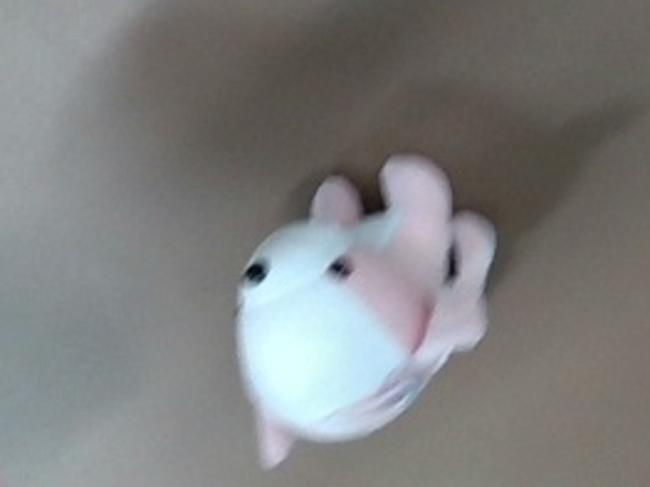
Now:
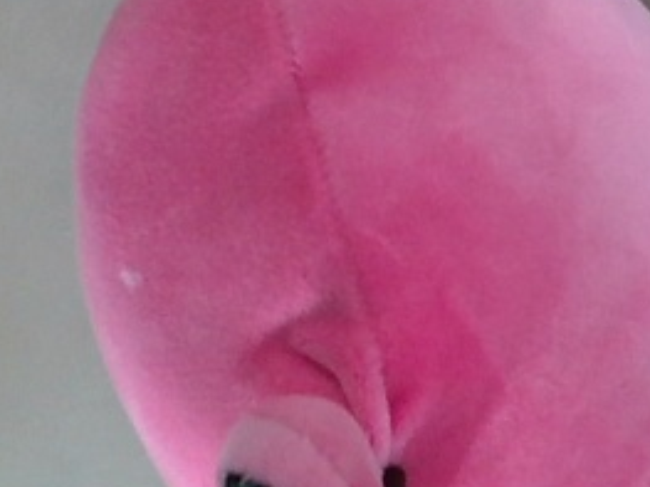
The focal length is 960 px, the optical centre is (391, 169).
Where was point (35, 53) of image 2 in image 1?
[75, 22]
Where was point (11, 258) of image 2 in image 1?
out of view
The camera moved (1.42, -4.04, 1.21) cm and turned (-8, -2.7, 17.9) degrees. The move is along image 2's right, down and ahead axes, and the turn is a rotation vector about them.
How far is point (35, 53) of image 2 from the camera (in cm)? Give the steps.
In image 1: (75, 22)
Lens distortion: small
Corrected for the turn = (75, 22) rotated by (8, 2.7, -17.9) degrees = (66, -14)
Disparity in y = -14 - 53 = -67 px
Pixels from centre = -14 - 169 = -183 px
Depth = (focal length * move down - pixels from centre * move ahead) / disparity = (960 * (-4.04) - (-183) * 1.21) / (-67) = (-3878.4 - (-221.43)) / (-67) = -3656.97 / (-67) = 54.6 cm
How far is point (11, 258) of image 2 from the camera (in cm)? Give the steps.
In image 1: out of view, so can't triangulate
Estimated depth ≈ 67.9 cm
